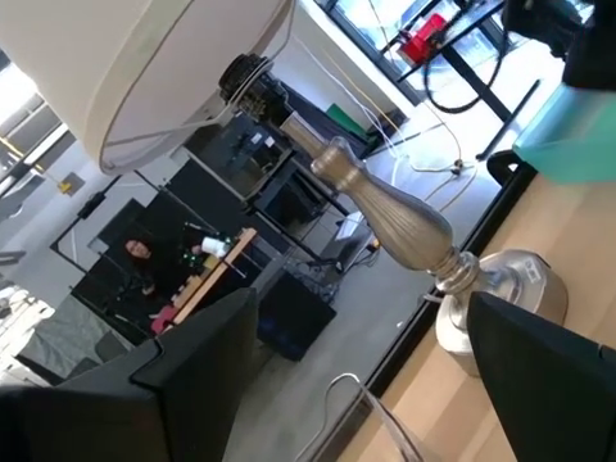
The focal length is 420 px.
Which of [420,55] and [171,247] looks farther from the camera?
[171,247]

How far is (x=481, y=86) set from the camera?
110.72 inches

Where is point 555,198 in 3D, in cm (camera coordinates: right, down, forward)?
(29.0, -3.8, 47.6)

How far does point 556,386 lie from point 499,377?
19mm

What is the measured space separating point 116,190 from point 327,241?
2.008 metres

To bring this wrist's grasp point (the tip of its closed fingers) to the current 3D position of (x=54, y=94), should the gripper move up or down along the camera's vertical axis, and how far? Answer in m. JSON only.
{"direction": "up", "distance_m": 0.107}

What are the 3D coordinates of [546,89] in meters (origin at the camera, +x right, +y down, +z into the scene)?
(1.584, -0.943, 2.700)

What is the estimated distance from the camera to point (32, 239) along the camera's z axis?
385.0cm

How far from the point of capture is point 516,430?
0.082m

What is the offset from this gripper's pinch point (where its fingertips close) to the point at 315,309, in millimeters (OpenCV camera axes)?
(38, 546, 2868)

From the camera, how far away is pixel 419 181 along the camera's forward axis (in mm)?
3430

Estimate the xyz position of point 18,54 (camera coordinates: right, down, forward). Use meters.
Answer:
(-0.184, -0.112, 0.270)

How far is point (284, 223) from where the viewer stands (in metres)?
3.931

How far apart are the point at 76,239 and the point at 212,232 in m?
1.499

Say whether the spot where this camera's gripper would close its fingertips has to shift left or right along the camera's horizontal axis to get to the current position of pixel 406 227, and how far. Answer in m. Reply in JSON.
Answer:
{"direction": "right", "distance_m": 0.072}

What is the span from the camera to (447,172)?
308.7 centimetres

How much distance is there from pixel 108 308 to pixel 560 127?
3.835 metres

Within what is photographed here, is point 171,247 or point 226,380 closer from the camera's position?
point 226,380

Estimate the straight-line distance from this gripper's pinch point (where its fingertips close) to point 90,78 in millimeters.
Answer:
221

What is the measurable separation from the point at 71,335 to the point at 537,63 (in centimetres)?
466.6

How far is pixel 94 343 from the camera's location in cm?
400.2

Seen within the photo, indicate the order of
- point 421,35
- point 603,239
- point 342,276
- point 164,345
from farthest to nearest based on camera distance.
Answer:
point 342,276
point 421,35
point 603,239
point 164,345

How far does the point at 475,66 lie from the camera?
3.766 meters

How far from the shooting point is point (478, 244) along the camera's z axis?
0.522m

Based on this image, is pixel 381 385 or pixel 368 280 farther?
pixel 368 280

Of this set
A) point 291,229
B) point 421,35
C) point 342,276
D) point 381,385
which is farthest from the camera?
point 291,229

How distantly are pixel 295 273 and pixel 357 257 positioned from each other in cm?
66.3
